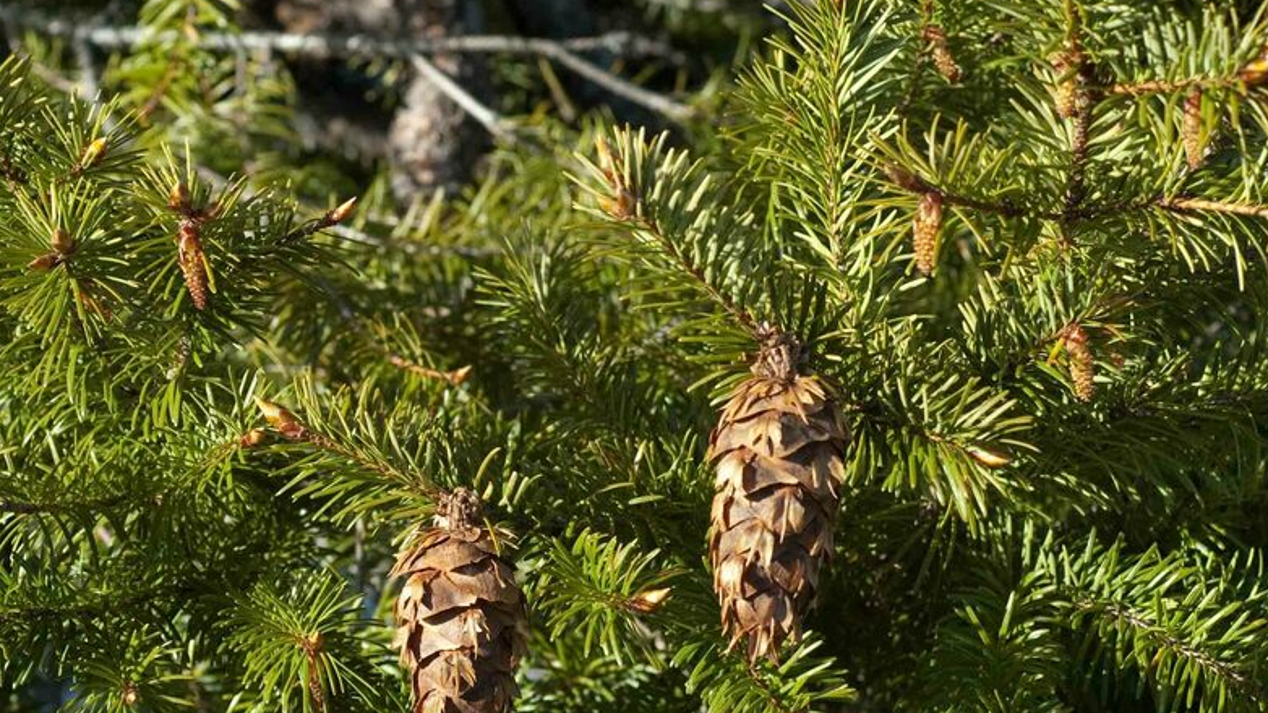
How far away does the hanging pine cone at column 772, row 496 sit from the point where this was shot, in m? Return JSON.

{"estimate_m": 0.507}

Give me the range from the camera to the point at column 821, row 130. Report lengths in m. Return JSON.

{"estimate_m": 0.543}

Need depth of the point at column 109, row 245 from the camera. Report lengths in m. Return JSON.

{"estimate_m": 0.536}

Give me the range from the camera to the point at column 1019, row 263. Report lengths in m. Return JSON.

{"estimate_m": 0.548}

